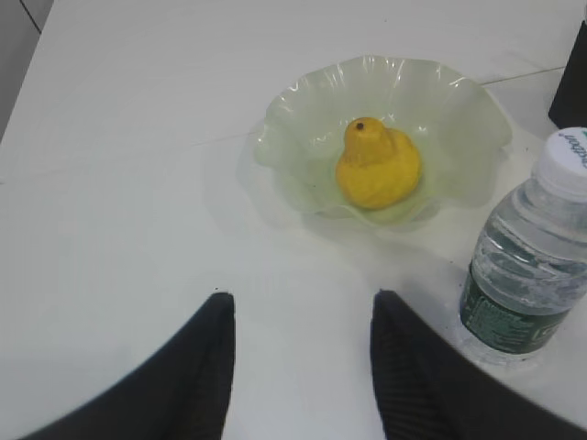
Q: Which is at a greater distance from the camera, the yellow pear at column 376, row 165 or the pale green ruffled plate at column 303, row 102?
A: pale green ruffled plate
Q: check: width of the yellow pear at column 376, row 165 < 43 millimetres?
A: No.
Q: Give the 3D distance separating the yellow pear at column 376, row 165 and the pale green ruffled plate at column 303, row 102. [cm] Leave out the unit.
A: 12.8
